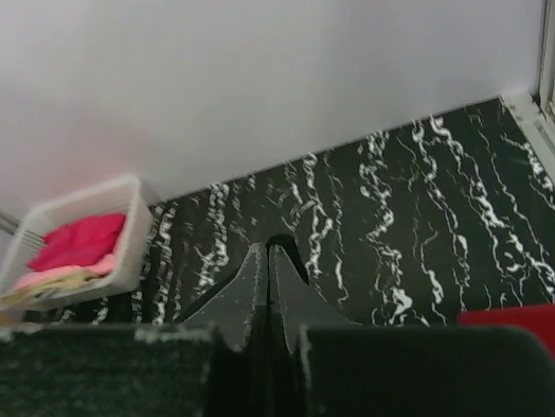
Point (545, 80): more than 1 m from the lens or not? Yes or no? No
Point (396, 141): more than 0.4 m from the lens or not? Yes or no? Yes
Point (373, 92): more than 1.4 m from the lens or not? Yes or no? No
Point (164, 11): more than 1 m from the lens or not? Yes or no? No
